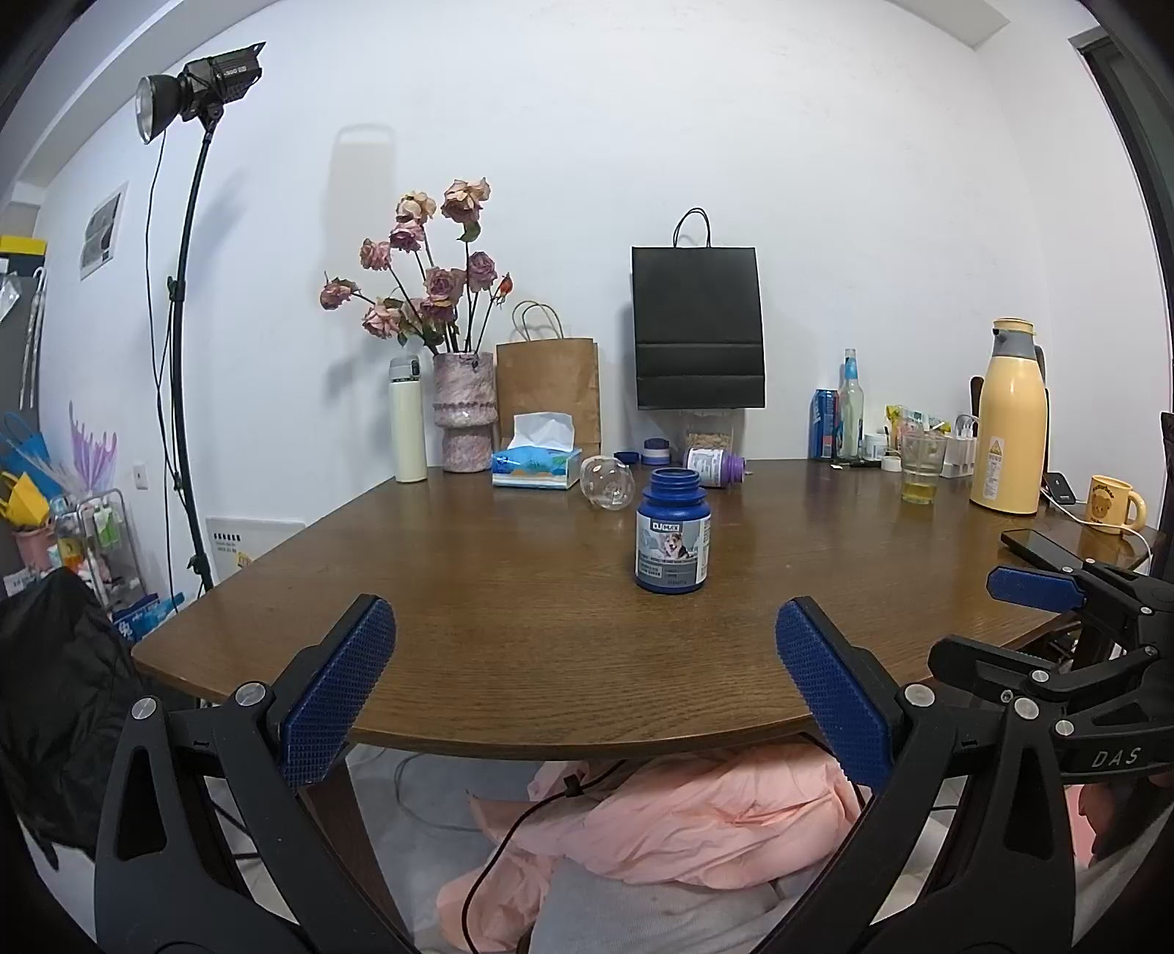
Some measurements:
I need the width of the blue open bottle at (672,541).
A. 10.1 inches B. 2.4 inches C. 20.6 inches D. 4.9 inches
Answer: B
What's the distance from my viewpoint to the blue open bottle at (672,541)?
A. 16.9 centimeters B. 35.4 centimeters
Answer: B
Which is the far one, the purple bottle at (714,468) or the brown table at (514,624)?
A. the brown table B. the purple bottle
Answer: B
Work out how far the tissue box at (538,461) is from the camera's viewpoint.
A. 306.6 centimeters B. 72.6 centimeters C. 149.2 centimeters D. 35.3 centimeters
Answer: B
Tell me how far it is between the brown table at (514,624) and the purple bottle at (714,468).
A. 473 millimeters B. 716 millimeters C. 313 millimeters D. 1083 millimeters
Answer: A
